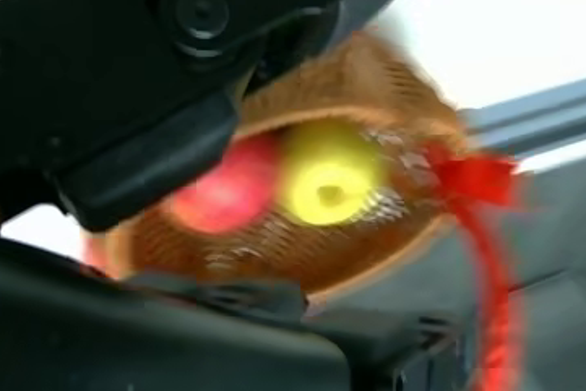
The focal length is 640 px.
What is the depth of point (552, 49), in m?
0.424
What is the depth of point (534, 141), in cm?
51.8
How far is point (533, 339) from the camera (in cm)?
251.4
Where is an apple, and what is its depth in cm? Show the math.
Location: (221, 187)
Opposite edges: (189, 228), (279, 155)
Apparent size = √((279 − 189)² + (228 − 155)²) = 116 px
Physical size ≈ 6.3 cm
Depth = focal length × physical size / apparent size = 640 × 6.3 / 116 = 34.8 cm
